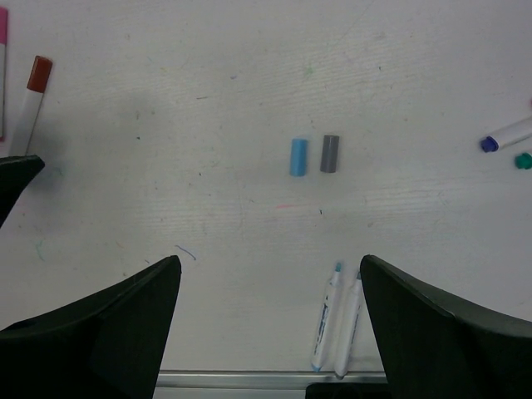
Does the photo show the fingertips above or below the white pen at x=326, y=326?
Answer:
Above
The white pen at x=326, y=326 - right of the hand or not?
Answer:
Yes
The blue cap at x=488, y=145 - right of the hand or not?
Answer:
Yes
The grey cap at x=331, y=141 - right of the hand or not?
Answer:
Yes
